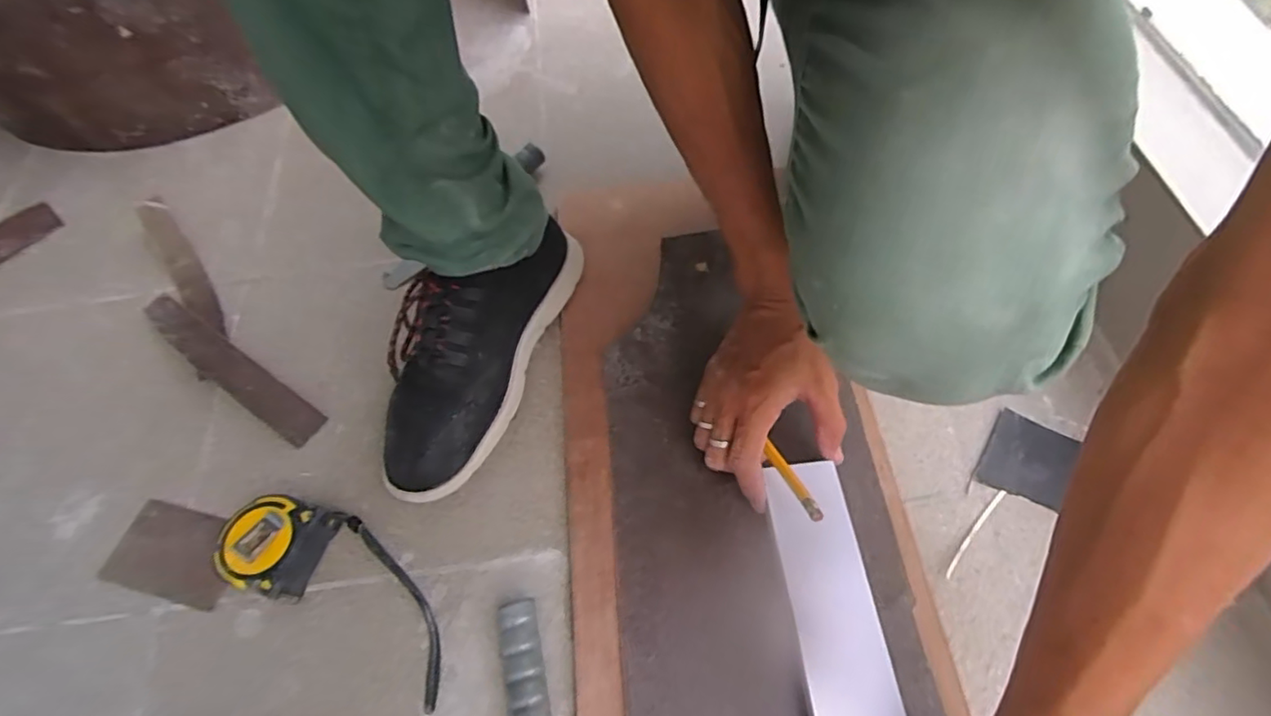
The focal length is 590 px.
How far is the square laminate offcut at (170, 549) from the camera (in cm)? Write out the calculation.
Endpoints: (109, 554), (226, 587)
Real size ≈ 9.2 cm
Size in pixels = √((226 − 109)² + (587 − 554)²) = 122 px
Depth = focal length × real size / size in pixels = 590 × 9.2 / 122 = 44.5 cm
